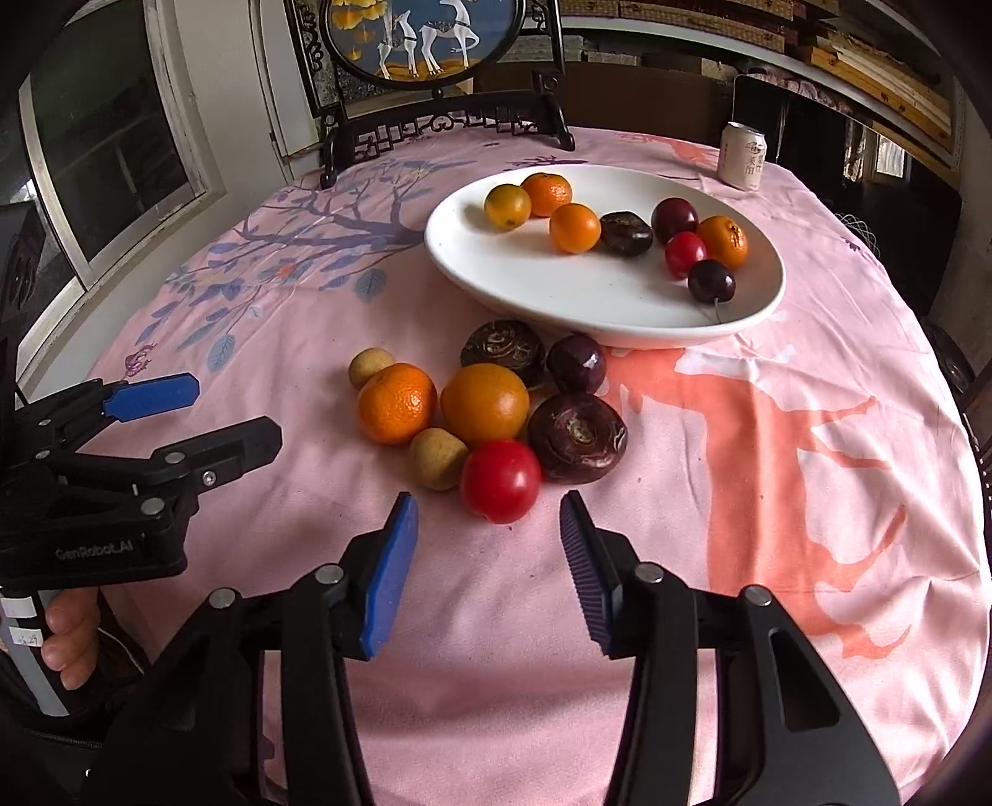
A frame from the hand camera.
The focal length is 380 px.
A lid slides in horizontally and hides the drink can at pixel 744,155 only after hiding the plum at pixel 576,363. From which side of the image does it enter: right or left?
left

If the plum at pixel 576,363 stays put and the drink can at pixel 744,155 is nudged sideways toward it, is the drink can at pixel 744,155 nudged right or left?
left

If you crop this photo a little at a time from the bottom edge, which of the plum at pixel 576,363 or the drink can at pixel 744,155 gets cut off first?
the plum

